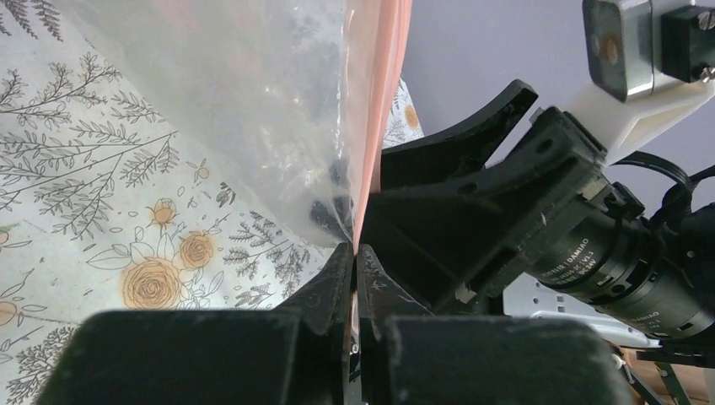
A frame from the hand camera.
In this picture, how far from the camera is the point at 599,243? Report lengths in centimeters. About 17.0 cm
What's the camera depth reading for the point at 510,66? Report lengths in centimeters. About 55.7 cm
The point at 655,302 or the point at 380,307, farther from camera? The point at 655,302
